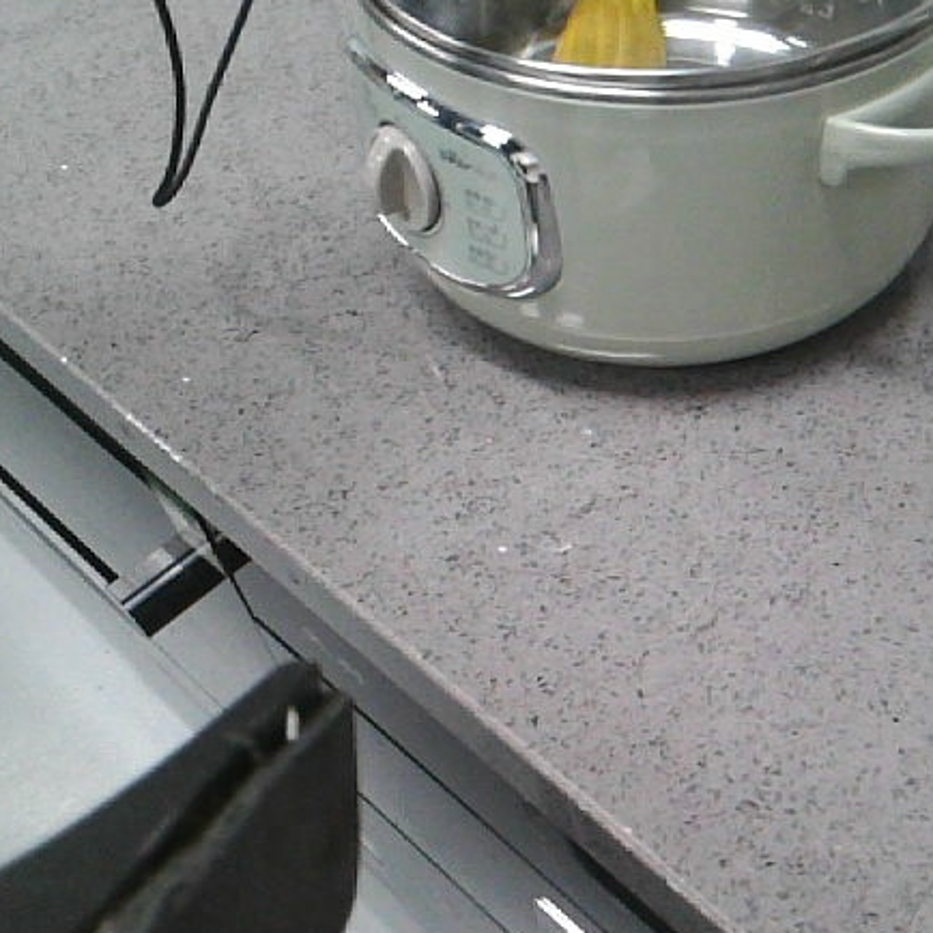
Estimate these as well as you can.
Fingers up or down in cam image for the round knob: Up.
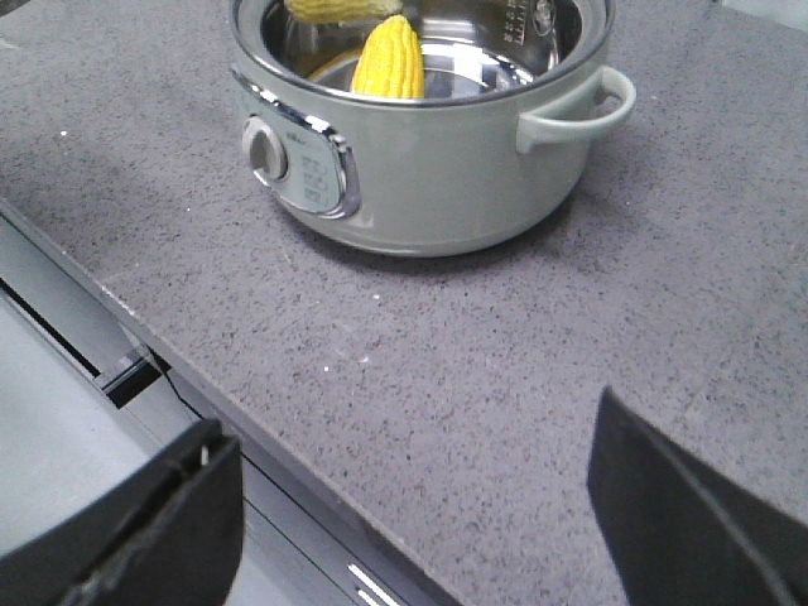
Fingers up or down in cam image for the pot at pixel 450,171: Up.
